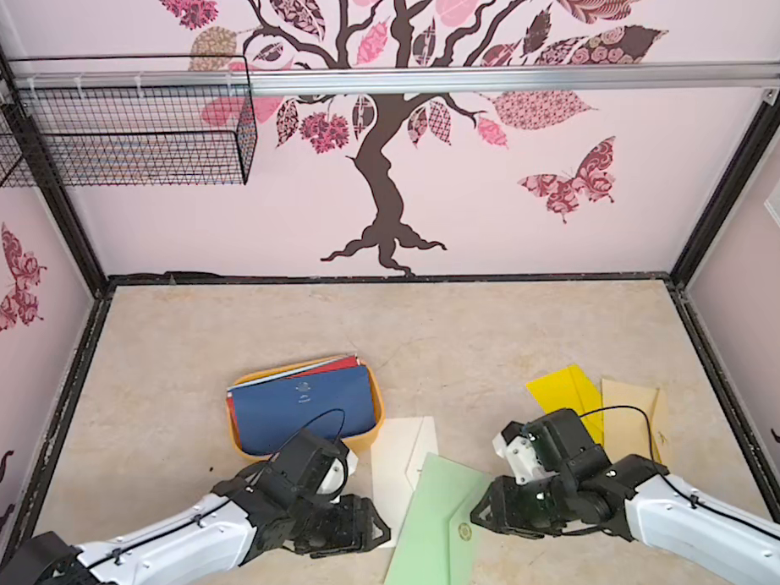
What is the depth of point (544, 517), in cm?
74.1
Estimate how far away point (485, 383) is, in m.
1.077
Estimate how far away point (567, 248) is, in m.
1.230
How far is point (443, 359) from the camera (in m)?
1.109
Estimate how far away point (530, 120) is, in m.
1.030
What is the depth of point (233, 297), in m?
1.217
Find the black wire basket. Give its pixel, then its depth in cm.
(24, 143), 100.0 cm
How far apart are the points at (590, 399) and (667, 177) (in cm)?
43.4
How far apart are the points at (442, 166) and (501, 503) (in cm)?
61.5
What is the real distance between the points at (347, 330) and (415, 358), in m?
0.142
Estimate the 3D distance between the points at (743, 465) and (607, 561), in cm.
29.8
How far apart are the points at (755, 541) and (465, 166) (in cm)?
77.7
